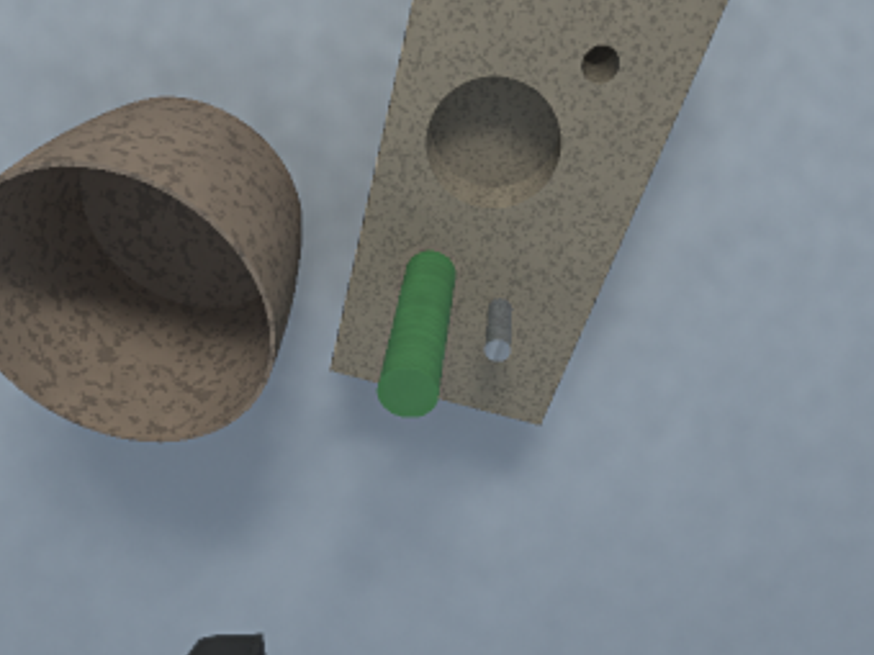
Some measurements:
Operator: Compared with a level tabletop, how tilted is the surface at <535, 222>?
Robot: Around 0°.
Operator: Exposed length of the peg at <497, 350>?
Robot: Around 0.9 inches.
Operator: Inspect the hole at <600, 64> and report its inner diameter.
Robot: Around 0.4 inches.
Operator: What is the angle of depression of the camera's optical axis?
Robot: Around 57°.
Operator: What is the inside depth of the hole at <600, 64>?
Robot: Around 0.7 inches.
